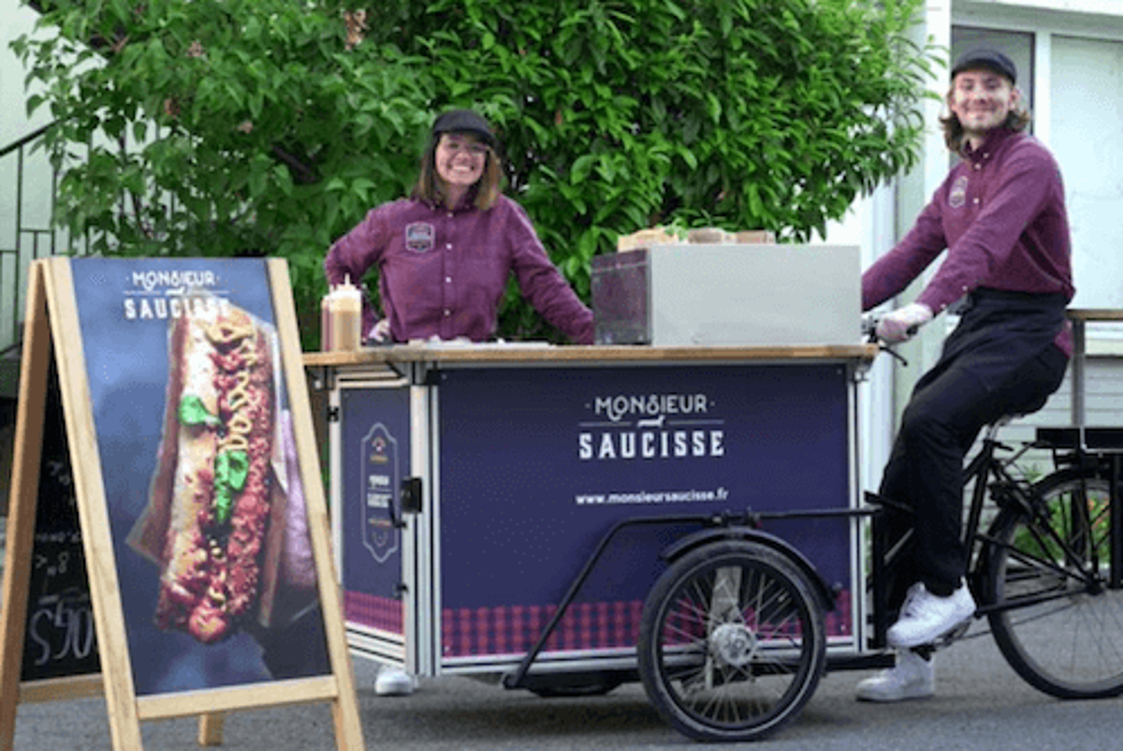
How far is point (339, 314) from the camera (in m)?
7.613
